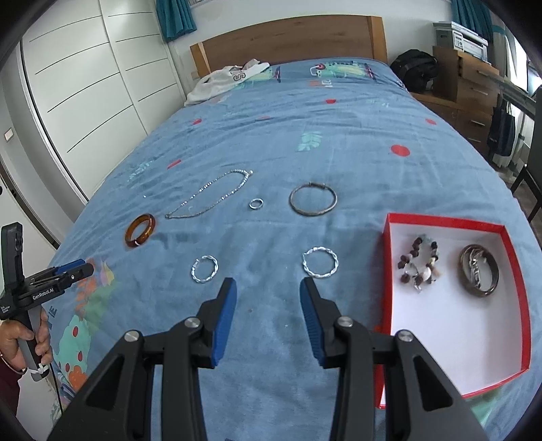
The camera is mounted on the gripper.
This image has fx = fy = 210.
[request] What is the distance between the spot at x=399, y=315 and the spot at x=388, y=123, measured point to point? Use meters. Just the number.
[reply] 0.501
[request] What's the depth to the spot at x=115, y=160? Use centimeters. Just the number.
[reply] 103.7
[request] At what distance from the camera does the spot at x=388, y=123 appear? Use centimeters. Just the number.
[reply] 44.2
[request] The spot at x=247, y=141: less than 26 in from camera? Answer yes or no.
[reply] Yes
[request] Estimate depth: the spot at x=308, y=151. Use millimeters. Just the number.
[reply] 398
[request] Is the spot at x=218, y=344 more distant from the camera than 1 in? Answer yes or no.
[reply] Yes
